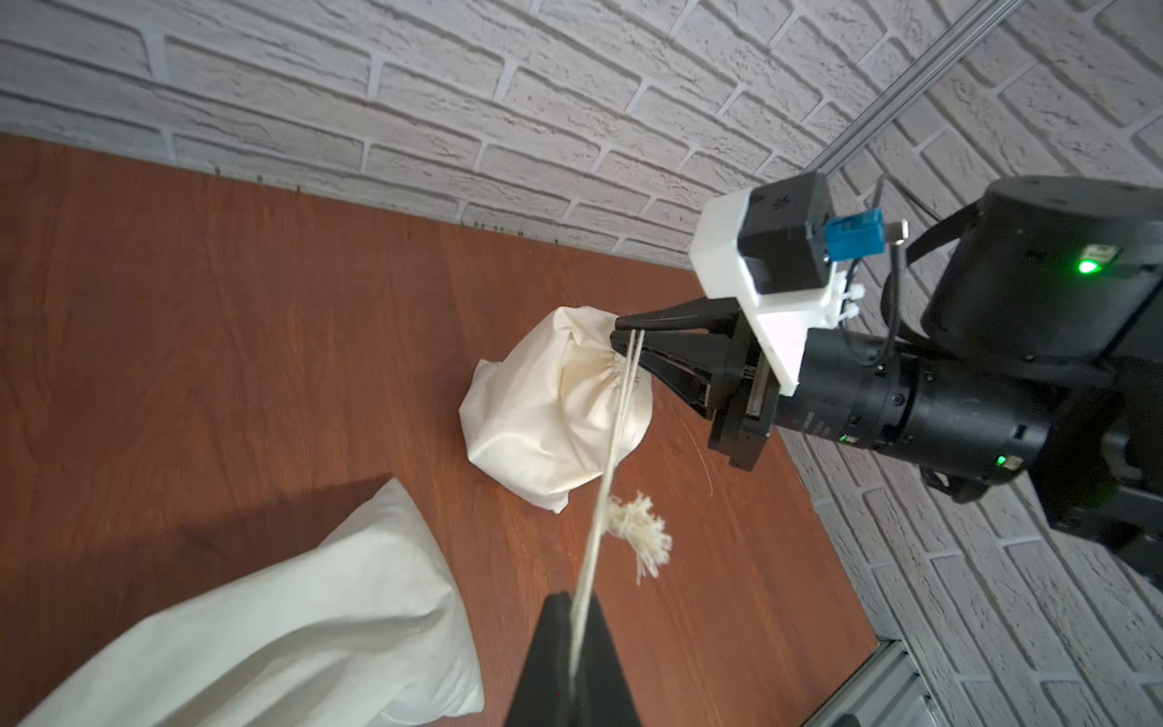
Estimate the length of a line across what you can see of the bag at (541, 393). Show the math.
True span ≈ 15.2 cm
Edge pixels: (519, 495), (560, 307)
Span in the image = √((560 - 519)² + (495 - 307)²) = 192 px
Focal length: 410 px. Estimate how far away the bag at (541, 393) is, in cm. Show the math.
Depth = focal length × true span / span in the image = 410 × 15.2 / 192 = 32.5 cm
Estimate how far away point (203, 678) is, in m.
0.220
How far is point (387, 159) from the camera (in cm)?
50.1
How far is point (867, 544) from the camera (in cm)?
70.5
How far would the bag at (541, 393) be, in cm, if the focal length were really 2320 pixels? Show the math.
Depth = focal length × true span / span in the image = 2320 × 15.2 / 192 = 183.7 cm
